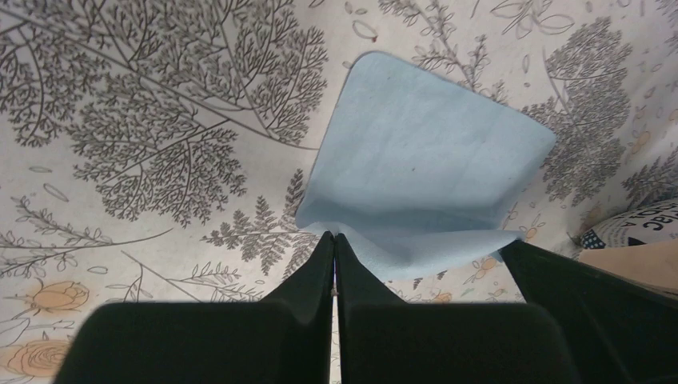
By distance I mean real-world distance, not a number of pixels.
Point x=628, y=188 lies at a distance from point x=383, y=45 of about 238 millimeters.
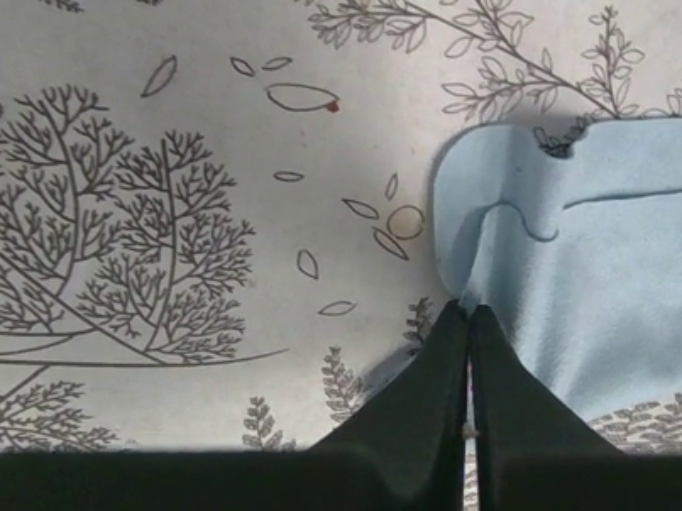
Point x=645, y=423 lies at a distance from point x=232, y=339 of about 119 millimeters.
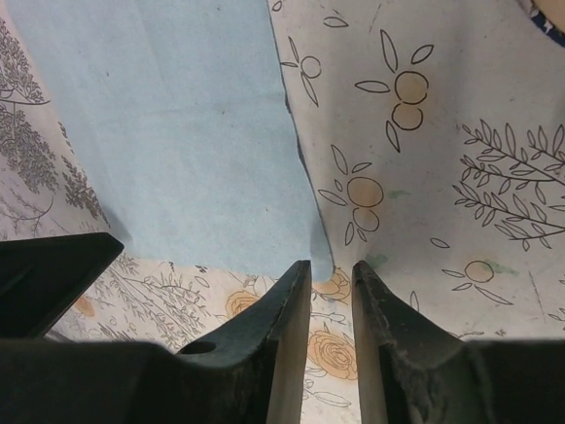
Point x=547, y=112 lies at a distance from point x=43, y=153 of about 245 millimeters.
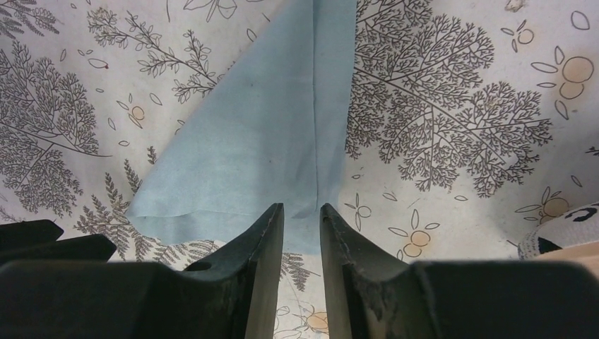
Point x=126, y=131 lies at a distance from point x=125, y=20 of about 56 millimeters.
